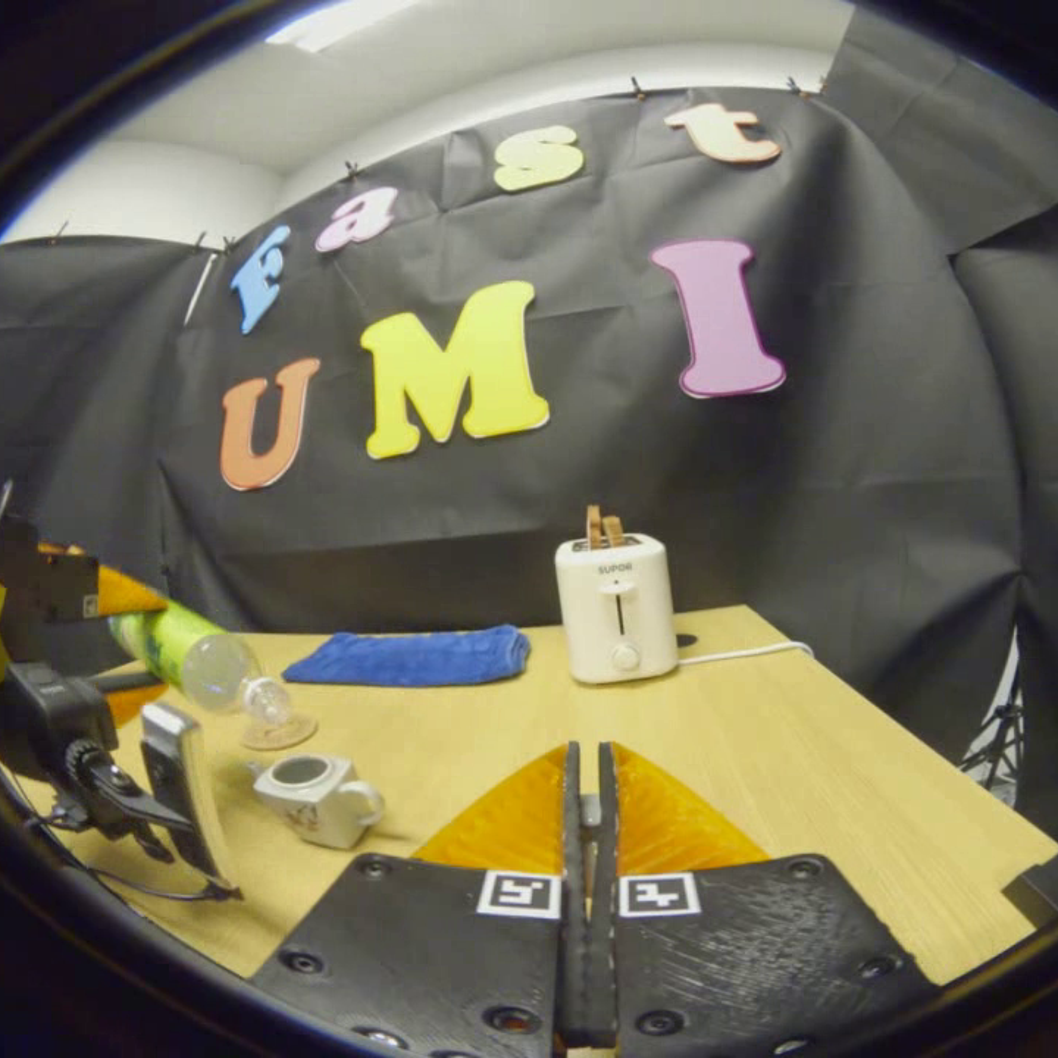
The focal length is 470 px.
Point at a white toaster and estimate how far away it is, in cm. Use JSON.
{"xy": [614, 578], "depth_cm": 49.7}
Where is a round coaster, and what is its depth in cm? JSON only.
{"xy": [262, 736], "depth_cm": 35.8}
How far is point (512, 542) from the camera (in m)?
0.754
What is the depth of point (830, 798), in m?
0.234
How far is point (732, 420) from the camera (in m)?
0.664
